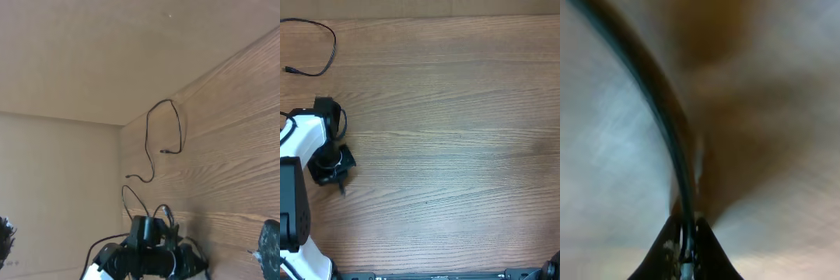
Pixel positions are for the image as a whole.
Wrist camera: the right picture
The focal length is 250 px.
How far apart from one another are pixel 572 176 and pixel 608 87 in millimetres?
41

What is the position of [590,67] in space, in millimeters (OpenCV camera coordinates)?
(-29, -19, 64)

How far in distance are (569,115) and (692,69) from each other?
40mm

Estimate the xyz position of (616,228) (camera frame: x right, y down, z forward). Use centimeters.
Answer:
(-3.5, 3.7, 10.5)

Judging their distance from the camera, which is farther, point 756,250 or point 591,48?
point 756,250

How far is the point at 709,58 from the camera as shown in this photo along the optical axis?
0.197ft

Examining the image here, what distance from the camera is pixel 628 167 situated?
8.3cm

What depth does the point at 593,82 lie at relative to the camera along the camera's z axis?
6.6 centimetres

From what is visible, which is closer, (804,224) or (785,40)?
(785,40)

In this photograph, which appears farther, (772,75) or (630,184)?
(630,184)

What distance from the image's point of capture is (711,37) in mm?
57

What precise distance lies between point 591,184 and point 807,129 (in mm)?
74

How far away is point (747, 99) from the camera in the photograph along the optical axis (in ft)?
0.214

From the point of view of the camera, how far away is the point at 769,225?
0.093 m

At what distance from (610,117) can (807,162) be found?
59mm

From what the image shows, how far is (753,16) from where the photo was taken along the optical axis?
54mm

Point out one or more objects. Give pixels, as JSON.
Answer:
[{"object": "thin black flexible cord", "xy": [664, 117]}]

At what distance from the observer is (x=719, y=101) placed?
66 millimetres
